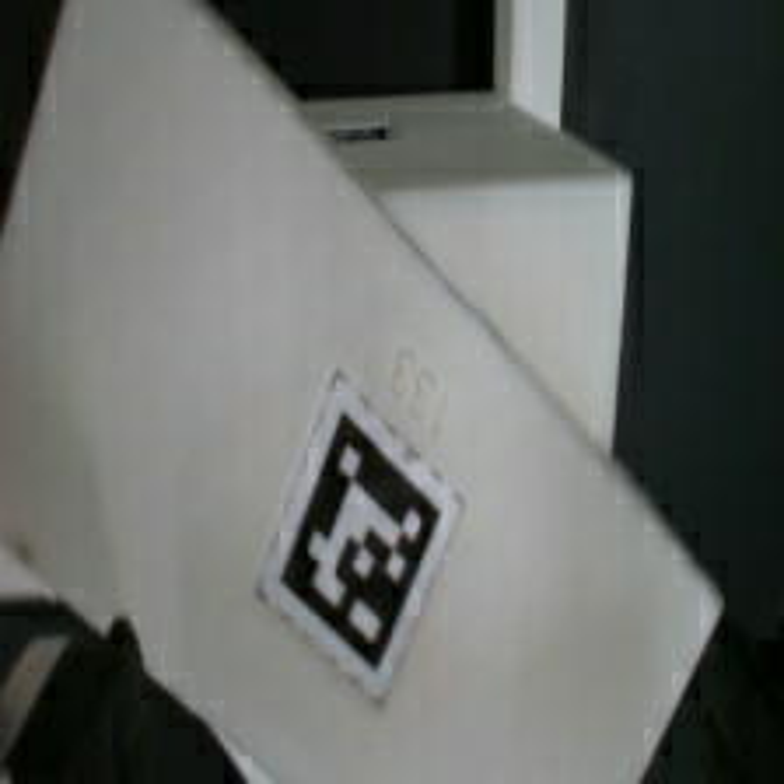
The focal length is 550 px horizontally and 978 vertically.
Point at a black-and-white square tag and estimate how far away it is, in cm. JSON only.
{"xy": [362, 544], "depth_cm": 9.6}
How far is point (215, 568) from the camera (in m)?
0.094
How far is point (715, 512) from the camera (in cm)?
29.5
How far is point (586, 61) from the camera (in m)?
0.246
